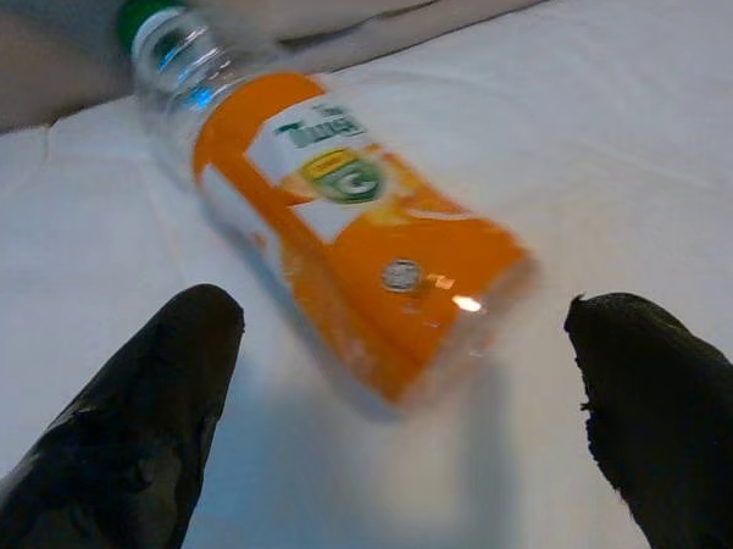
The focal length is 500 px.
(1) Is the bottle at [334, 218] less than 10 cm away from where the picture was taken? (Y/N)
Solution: N
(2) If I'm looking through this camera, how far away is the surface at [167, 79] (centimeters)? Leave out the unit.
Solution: 19
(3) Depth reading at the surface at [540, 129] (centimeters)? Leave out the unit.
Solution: 22
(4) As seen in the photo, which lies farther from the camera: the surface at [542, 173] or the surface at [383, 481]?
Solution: surface at [542, 173]
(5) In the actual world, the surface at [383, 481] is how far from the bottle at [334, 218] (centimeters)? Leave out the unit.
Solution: 8
